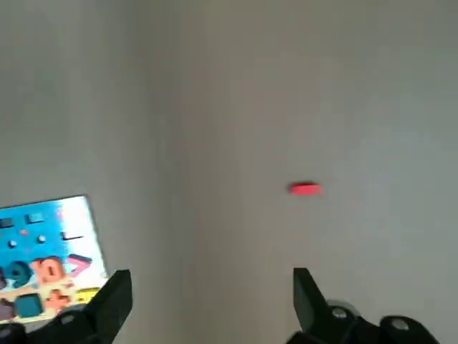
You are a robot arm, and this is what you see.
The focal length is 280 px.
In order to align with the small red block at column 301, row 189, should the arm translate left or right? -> Right.
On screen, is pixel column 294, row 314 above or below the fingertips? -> Below.
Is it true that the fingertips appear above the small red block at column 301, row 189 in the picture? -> No.
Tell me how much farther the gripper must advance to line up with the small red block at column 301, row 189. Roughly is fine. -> Around 0.21 m.
